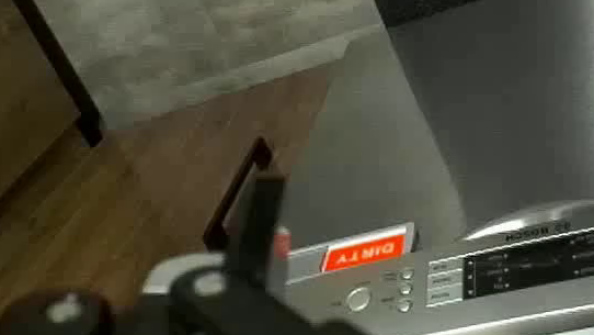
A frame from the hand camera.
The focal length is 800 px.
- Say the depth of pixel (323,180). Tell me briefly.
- Roughly 0.90 metres from the viewpoint.
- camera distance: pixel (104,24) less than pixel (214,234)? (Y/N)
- N
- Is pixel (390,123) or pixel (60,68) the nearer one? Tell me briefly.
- Looks like pixel (390,123).
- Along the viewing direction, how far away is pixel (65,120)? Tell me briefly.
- It's 1.50 metres away.
